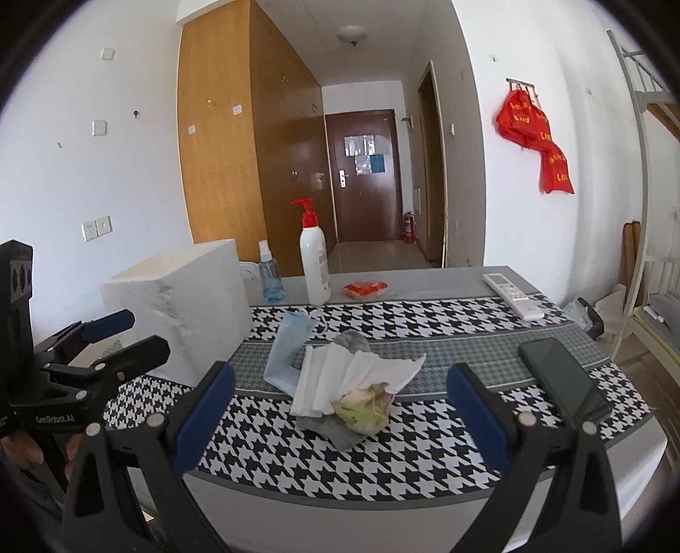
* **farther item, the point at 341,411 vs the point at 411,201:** The point at 411,201.
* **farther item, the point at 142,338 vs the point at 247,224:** The point at 247,224.
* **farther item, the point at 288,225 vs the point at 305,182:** The point at 305,182.
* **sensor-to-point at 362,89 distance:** 3.06 metres.
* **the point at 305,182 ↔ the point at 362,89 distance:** 2.17 metres.
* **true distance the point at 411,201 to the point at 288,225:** 2.45 metres.
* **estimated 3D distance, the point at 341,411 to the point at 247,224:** 1.52 metres.
